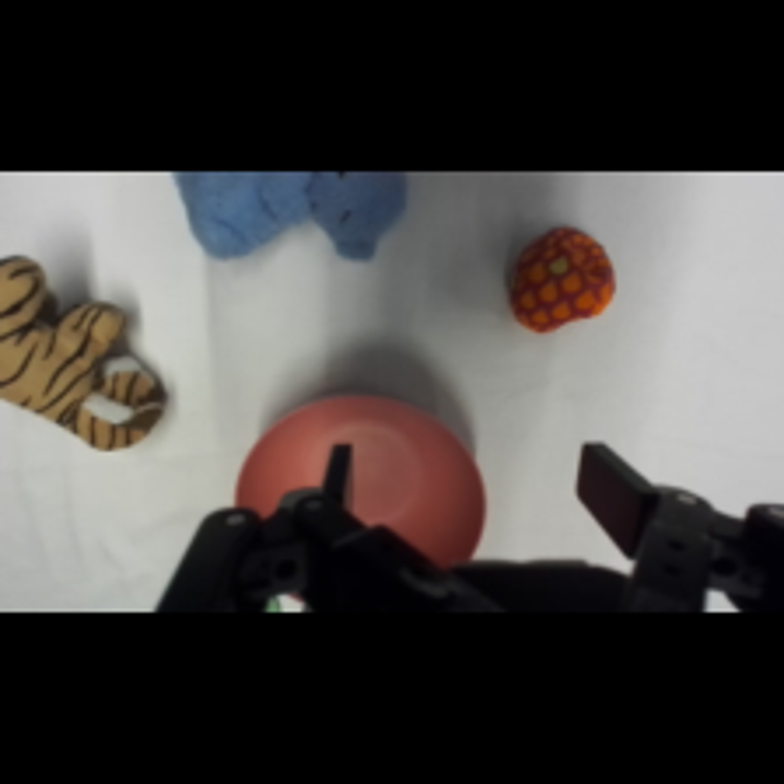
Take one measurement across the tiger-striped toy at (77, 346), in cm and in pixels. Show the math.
Physical size ≈ 7.9 cm
Opposite edges: (41, 414), (99, 306)
Apparent size = √((99 - 41)² + (414 - 306)²) = 123 px
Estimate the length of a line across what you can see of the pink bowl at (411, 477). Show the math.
Physical size ≈ 15.8 cm
Opposite edges: (265, 441), (484, 502)
Apparent size = √((484 - 265)² + (502 - 441)²) = 227 px
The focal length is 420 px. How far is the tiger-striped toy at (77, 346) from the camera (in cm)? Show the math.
Depth = focal length × physical size / apparent size = 420 × 7.9 / 123 = 27.0 cm
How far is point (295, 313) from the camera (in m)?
0.31
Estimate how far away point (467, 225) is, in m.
0.30
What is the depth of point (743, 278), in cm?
30.7
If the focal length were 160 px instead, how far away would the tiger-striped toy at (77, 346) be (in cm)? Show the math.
Depth = focal length × physical size / apparent size = 160 × 7.9 / 123 = 10.3 cm
